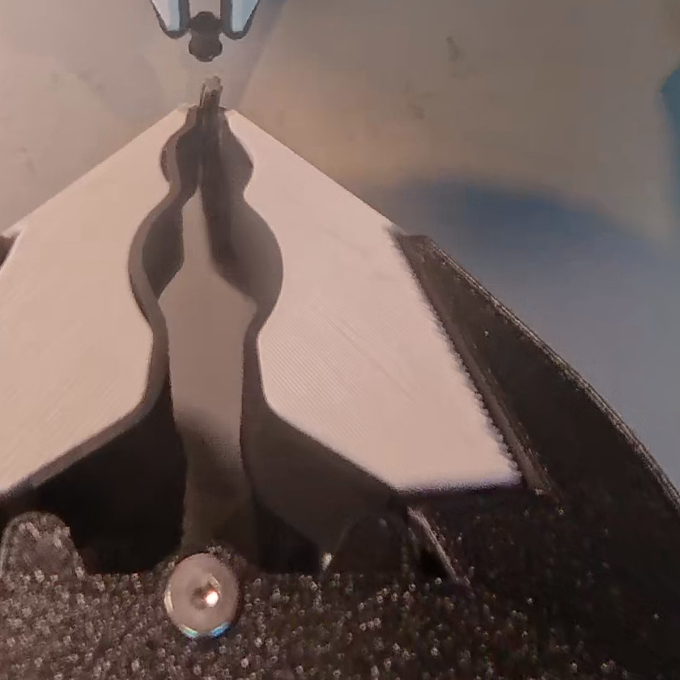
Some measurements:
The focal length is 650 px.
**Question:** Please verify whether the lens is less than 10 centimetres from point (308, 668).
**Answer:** yes

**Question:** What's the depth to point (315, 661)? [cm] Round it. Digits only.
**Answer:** 6

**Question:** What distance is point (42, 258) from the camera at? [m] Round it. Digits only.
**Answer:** 0.09

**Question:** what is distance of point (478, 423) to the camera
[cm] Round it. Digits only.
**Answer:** 8

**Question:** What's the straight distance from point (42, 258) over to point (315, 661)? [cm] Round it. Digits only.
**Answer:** 6

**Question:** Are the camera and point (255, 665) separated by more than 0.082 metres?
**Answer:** no

